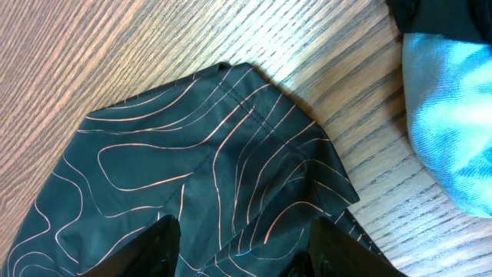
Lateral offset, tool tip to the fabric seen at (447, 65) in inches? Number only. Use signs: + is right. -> +3.1
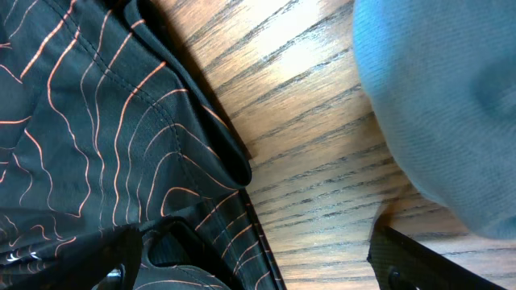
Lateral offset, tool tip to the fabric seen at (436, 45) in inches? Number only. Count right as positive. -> +1.3
